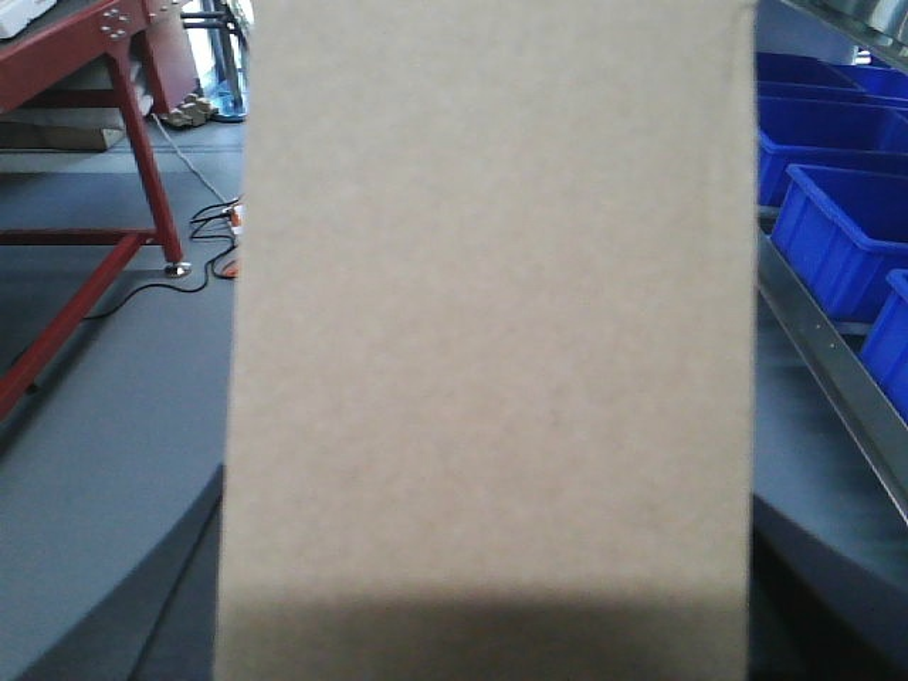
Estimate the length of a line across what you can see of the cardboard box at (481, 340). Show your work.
Real size: about 5.3 cm
Opposite edges: (234, 336), (754, 345)
Size in the image = sqrt((754 - 234)^2 + (345 - 336)^2) = 520 px
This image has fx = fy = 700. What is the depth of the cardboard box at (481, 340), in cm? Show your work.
Depth = focal length * real size / size in the image = 700 * 5.3 / 520 = 7.1 cm
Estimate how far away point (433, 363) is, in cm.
7.2
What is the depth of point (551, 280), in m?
0.072
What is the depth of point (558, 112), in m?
0.074
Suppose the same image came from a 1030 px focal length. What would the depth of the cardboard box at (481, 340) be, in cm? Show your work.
Depth = focal length * real size / size in the image = 1030 * 5.3 / 520 = 10.5 cm
